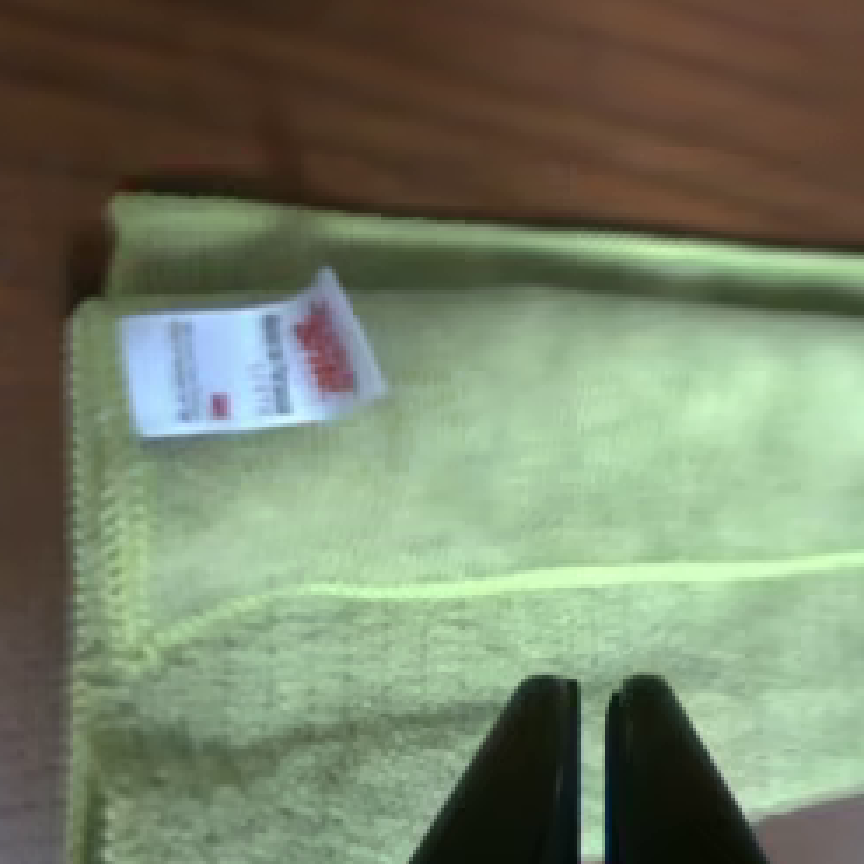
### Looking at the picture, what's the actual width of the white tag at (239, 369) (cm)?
approx. 2.0 centimetres

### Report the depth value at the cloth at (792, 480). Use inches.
approx. 10.0 inches

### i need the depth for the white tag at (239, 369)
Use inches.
approx. 7.4 inches

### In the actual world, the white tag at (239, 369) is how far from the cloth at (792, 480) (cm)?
approx. 12.5 centimetres

